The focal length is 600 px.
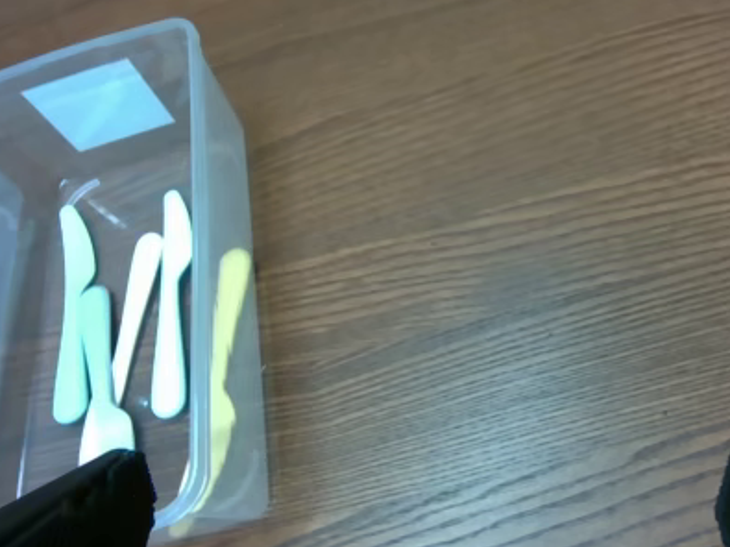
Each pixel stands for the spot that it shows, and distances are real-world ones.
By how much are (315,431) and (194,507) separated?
0.09m

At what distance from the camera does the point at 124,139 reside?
0.48 metres

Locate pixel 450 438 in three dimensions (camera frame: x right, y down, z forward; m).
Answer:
(0.047, 0.091, 0.327)

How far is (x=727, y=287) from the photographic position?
0.32 metres

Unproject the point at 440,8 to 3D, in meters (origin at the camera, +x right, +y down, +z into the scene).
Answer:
(0.063, -0.219, 0.487)

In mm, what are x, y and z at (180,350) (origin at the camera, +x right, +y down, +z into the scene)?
(-116, 49, 394)

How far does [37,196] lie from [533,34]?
412 mm

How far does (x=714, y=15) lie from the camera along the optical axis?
408 mm

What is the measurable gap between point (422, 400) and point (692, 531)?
15.0cm

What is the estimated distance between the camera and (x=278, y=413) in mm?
364

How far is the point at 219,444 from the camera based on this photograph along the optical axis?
11.25 inches

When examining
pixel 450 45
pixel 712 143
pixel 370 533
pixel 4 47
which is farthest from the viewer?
pixel 4 47

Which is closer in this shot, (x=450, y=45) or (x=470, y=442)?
(x=470, y=442)

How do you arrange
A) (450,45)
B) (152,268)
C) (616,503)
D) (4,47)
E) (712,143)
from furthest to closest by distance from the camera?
1. (4,47)
2. (450,45)
3. (152,268)
4. (712,143)
5. (616,503)

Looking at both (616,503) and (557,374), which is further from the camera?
(557,374)

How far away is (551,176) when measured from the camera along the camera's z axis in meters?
0.39

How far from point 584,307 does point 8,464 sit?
37.0 centimetres

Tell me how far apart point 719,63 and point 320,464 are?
37.1 centimetres

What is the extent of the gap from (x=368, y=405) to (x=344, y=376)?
2.4cm

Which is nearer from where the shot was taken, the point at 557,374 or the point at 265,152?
the point at 557,374

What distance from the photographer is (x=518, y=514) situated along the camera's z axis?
30.0 centimetres

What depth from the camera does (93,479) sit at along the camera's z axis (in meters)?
0.09

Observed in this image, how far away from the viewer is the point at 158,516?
0.884 ft
